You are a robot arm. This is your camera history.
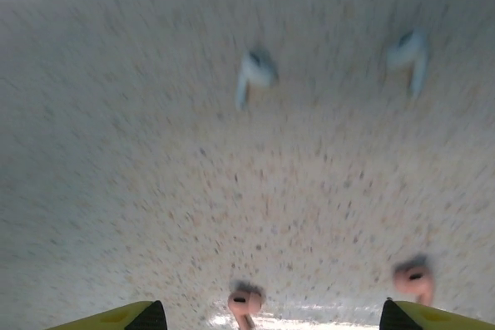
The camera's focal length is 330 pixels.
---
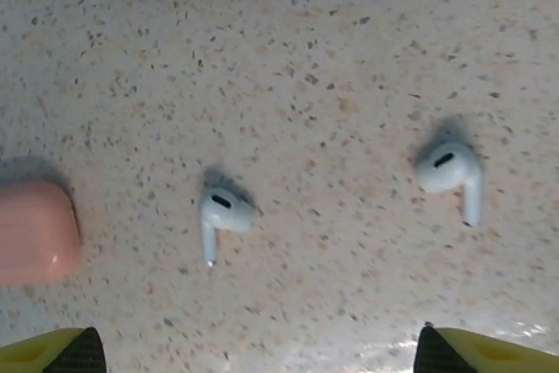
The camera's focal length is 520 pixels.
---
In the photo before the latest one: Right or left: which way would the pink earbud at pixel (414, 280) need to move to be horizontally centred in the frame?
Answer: left
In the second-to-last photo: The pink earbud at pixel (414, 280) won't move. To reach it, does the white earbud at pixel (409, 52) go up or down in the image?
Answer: down
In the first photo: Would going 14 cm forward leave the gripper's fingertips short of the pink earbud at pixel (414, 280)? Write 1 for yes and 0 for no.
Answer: 0
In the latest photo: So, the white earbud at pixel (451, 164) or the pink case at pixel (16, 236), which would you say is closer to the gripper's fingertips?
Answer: the white earbud
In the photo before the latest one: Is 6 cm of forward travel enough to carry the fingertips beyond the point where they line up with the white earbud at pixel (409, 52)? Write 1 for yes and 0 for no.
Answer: 0
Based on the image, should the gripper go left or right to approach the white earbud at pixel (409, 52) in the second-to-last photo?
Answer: right
